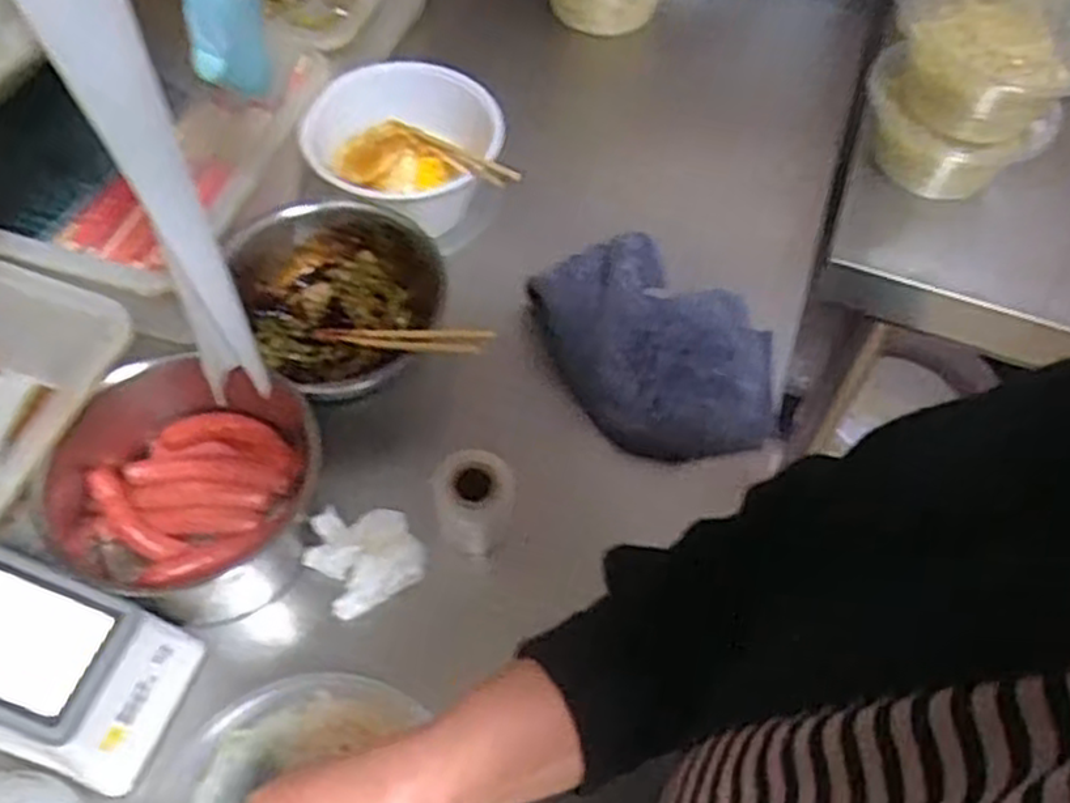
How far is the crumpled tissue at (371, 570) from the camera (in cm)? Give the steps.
Edge pixels: (308, 568), (402, 513)
Physical size ≈ 7.5 cm
Size in pixels = √((402 − 308)² + (568 − 513)²) = 109 px
Focal length ≈ 920 px
Distance from the camera = focal length × physical size ÷ size in pixels = 920 × 7.5 ÷ 109 = 63.3 cm
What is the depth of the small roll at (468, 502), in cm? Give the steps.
Edge pixels: (473, 449), (474, 556)
Physical size ≈ 7.5 cm
Size in pixels = √((474 − 473)² + (556 − 449)²) = 107 px
Distance from the camera = focal length × physical size ÷ size in pixels = 920 × 7.5 ÷ 107 = 64.5 cm
